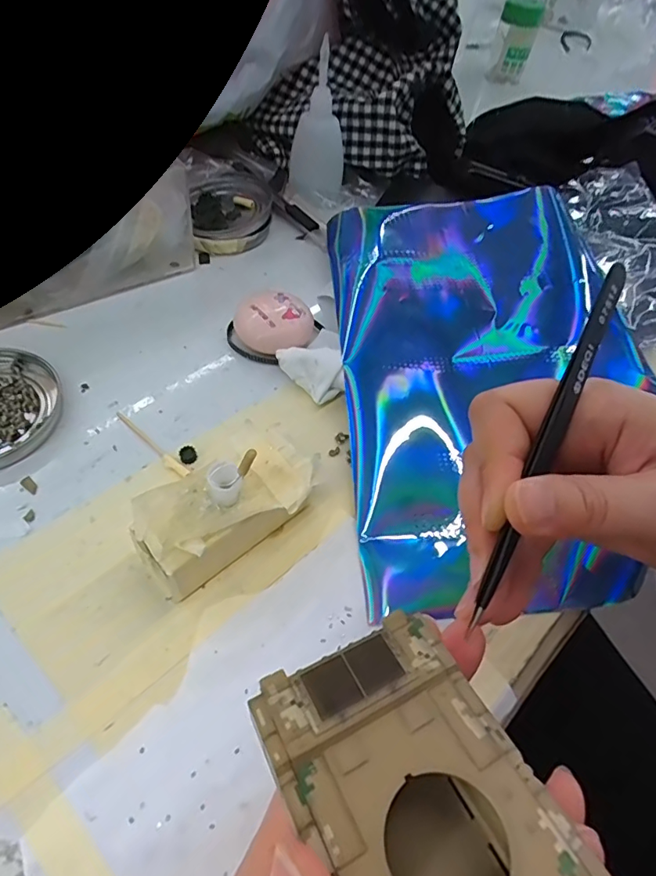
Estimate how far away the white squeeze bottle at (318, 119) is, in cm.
38.4
